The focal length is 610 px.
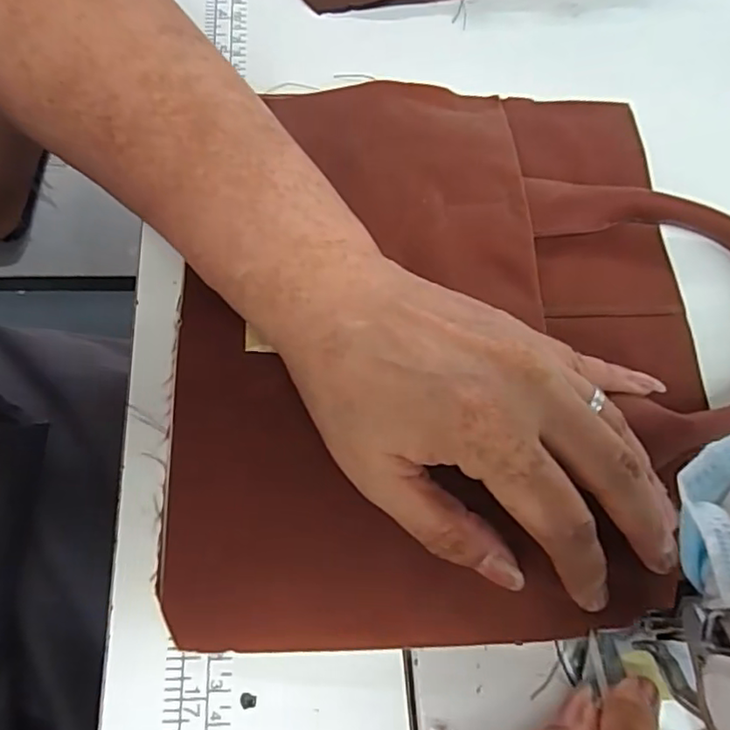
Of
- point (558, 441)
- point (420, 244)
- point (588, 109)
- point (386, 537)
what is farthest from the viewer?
point (588, 109)

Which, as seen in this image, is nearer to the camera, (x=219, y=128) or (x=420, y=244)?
(x=219, y=128)

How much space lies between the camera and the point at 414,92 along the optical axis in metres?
0.304

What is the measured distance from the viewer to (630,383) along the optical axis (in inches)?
10.29

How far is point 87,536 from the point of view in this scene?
32.8 cm

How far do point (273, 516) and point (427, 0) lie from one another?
0.294 metres

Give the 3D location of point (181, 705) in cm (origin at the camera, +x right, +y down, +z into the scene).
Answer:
(-6.4, 11.7, 21.3)

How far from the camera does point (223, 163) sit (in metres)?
0.218

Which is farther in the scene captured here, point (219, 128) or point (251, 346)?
point (251, 346)

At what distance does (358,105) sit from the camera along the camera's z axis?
298mm

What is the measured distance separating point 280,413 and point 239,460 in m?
0.025

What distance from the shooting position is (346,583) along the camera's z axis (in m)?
0.228

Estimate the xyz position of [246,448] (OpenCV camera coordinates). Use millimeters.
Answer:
(-49, 34, 245)

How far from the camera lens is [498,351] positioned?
0.678 ft

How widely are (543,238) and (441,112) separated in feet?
0.269

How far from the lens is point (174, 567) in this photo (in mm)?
226

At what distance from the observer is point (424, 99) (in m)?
0.303

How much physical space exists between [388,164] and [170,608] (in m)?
0.210

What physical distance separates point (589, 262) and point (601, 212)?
25 millimetres

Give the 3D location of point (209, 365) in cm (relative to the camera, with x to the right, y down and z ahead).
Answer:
(-6.6, 0.0, 25.3)

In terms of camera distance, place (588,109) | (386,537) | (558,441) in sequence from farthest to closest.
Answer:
(588,109)
(386,537)
(558,441)

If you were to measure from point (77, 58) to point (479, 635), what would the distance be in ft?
0.837

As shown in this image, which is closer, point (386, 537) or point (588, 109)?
point (386, 537)
